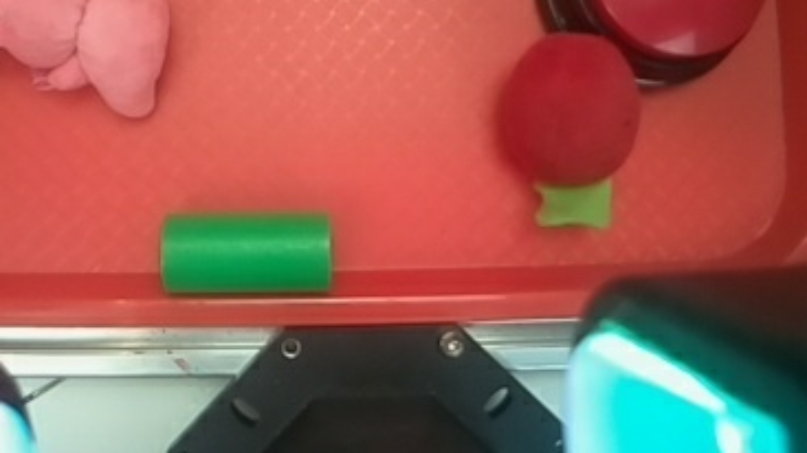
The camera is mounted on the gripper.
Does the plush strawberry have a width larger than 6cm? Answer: no
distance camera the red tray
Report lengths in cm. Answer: 28.5cm
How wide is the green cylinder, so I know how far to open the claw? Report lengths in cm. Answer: 2.8cm
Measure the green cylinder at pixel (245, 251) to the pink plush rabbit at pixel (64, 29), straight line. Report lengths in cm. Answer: 10.4cm
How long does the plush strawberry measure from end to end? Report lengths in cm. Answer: 6.8cm
